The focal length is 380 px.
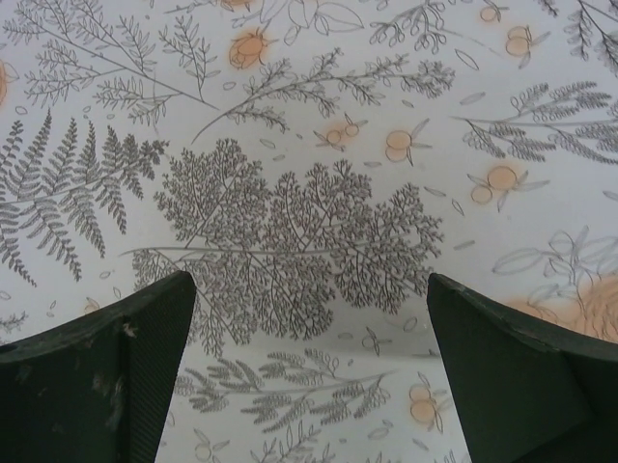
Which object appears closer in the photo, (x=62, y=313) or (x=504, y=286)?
(x=504, y=286)

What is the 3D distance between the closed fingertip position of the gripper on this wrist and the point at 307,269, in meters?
0.031

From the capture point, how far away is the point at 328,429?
0.172 metres

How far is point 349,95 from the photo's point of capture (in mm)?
183

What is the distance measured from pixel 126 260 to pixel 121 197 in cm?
3.5

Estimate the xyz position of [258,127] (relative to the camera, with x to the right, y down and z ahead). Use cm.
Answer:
(-2.4, -5.3, 19.2)

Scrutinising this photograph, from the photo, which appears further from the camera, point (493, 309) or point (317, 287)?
point (317, 287)

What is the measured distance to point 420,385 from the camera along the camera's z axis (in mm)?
165

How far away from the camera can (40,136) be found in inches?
8.73

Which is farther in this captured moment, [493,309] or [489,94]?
[489,94]

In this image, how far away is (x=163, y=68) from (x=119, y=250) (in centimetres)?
10.3

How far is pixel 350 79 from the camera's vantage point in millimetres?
183

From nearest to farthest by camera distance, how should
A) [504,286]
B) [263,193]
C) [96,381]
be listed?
[96,381], [504,286], [263,193]

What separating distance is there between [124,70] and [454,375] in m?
0.224

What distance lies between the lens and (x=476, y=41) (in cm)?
17.2

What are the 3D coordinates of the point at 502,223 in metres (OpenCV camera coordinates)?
(0.086, -0.004, 0.163)

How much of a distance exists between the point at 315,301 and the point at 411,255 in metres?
0.049

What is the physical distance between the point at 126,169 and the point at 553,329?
0.671 ft

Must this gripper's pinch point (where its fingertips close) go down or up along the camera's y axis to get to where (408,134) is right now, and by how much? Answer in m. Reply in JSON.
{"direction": "up", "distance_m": 0.064}

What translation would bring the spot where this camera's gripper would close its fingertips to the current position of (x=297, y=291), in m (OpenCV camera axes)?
(-0.005, 0.010, 0.031)

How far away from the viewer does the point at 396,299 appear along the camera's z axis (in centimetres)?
17.0

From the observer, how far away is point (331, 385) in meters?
0.173

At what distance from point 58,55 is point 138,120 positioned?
7.3 cm

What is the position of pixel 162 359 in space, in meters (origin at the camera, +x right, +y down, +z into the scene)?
(-0.045, 0.040, 0.119)

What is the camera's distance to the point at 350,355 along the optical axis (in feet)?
0.566

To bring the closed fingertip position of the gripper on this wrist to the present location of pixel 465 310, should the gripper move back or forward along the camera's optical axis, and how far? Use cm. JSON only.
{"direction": "back", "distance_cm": 4.0}

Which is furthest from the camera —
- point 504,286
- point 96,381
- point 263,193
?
point 263,193
